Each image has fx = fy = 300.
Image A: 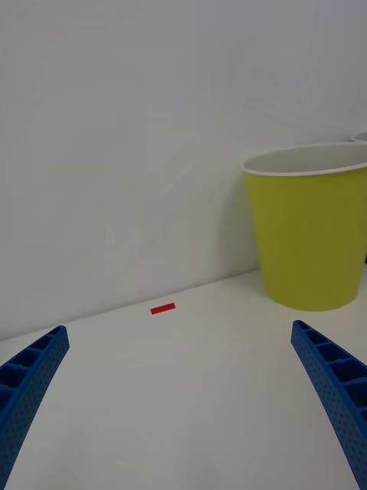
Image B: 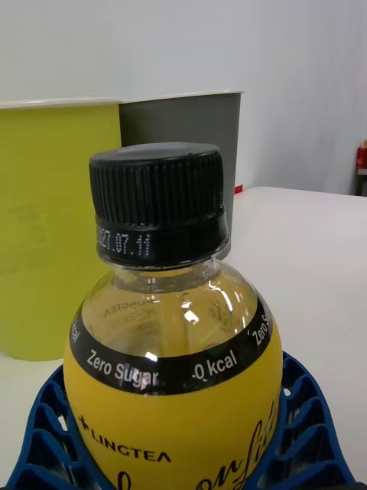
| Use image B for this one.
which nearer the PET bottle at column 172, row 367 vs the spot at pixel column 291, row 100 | the PET bottle at column 172, row 367 |
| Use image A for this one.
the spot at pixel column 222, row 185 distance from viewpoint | 0.537 meters |
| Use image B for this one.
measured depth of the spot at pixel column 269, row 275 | 0.409 meters |
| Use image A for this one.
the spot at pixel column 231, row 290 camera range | 0.584 meters |
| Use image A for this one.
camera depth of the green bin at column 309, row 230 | 0.418 meters |
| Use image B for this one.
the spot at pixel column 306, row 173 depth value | 1.011 meters |
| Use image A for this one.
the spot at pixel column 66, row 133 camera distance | 0.452 meters |
